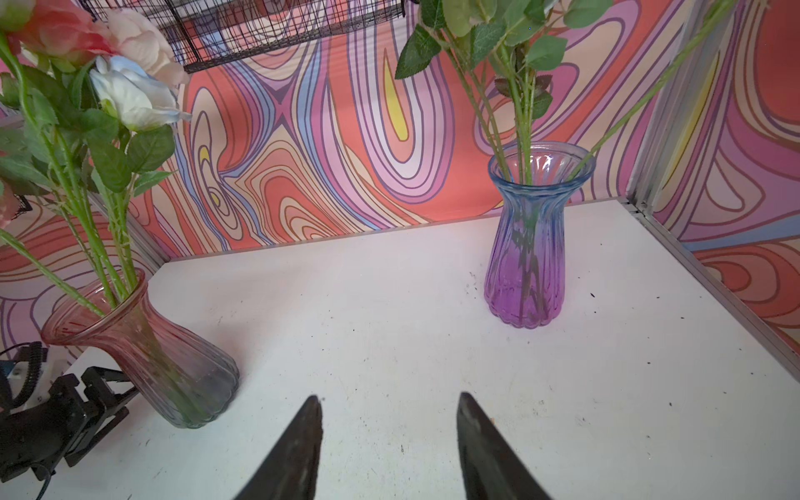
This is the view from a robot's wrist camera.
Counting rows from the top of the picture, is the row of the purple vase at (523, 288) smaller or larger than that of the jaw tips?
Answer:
The row number is smaller for the purple vase at (523, 288).
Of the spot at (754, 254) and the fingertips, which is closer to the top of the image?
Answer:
The spot at (754, 254) is closer to the top edge than the fingertips.
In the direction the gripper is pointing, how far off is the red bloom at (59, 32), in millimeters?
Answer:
243 mm forward.
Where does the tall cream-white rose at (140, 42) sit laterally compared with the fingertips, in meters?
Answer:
0.246 m left.
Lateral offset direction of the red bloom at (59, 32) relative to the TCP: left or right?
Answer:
That's left.
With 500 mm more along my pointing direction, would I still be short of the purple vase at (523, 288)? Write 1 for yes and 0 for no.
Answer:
0
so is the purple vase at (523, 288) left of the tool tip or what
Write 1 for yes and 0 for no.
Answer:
0
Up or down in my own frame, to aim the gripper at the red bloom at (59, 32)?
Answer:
In the gripper frame, pointing straight at the red bloom at (59, 32) requires the gripper to move up.
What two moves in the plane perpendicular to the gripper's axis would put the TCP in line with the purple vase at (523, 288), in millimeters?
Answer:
The gripper should go 189 mm right and 123 mm down.
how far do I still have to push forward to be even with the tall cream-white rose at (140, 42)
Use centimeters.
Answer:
I'd say 28.7 cm.
